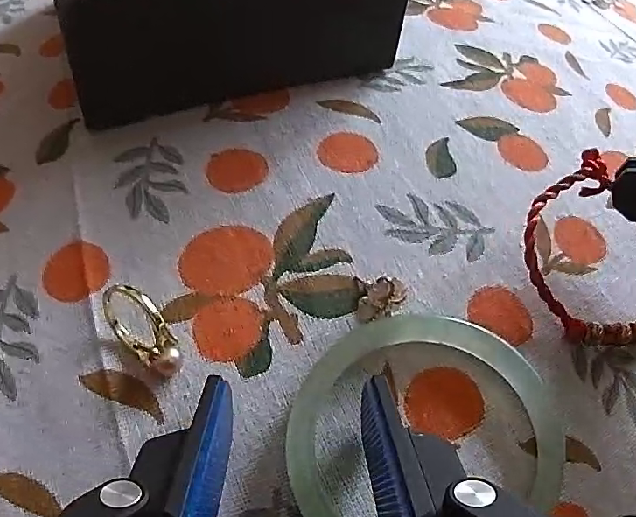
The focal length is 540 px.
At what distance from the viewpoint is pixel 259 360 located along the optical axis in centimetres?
13.7

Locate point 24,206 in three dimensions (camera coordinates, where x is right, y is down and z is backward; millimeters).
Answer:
(-96, -17, -159)

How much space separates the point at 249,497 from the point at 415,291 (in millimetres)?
74

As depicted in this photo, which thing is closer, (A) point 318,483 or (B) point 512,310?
(A) point 318,483

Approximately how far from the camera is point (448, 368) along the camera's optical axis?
141mm

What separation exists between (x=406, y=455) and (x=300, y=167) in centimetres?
11.4

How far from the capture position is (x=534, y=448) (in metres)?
0.129

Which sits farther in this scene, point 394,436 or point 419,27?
point 419,27

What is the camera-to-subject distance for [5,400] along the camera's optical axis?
122 mm

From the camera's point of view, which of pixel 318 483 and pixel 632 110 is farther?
pixel 632 110

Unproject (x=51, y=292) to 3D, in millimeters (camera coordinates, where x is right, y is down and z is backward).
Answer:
(-77, 10, -142)

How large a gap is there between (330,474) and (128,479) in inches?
2.32

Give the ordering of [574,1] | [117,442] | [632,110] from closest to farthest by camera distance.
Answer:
1. [117,442]
2. [632,110]
3. [574,1]

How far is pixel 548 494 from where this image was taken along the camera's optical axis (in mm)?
122

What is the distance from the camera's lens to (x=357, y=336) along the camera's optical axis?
0.472 feet

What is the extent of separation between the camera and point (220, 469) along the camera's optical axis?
9.7 centimetres

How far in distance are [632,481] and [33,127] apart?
234mm

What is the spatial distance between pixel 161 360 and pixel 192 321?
0.015 meters

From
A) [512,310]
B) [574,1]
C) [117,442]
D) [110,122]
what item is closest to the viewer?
[117,442]

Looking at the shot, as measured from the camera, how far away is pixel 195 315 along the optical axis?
143 mm

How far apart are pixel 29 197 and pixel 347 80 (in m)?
0.130

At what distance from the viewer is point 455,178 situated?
18.4 centimetres

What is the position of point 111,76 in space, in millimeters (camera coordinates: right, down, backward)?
(-69, -61, -163)
